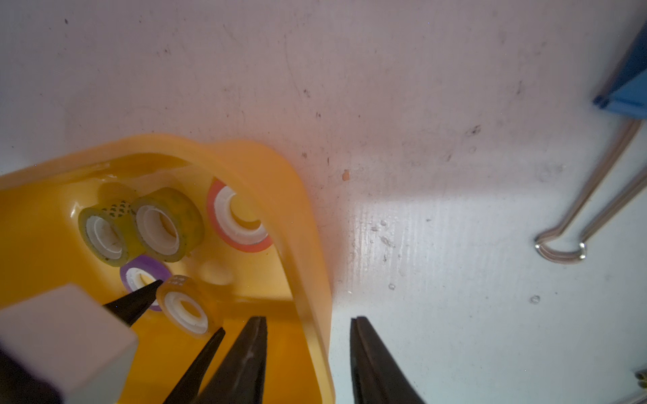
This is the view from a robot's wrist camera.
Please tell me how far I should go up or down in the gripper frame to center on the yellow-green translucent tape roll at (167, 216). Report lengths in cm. up by 1.2
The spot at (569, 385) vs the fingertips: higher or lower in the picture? lower
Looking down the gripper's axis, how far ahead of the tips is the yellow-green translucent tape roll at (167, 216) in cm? 6.8
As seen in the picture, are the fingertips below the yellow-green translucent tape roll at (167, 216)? yes
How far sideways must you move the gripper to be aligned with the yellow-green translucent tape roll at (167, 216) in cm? left by 10.0
